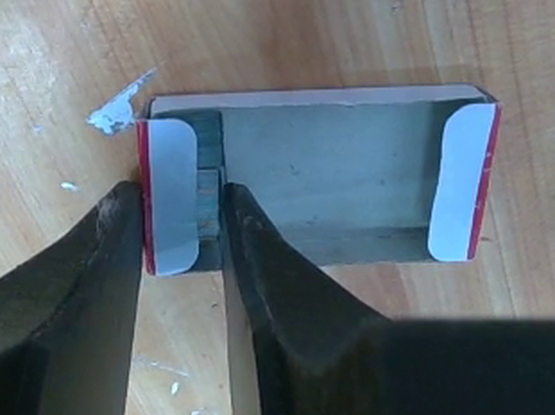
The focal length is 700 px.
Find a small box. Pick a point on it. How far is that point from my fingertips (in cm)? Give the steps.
Where the fingertips would meet: at (181, 198), depth: about 14.9 cm
Small box: at (369, 174), depth: about 14.9 cm
Ahead = object depth - fingertip depth = 14.9 - 14.9 = 0.0 cm
Right of the fingertips: about 4.0 cm
Down from the fingertips: about -0.5 cm
Distance = sqrt(ahead^2 + right^2 + down^2) = sqrt(0.0^2 + 4.0^2 + (-0.5)^2) = 4.0 cm
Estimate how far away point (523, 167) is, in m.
0.154
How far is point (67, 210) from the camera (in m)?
0.154
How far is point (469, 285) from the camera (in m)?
0.168
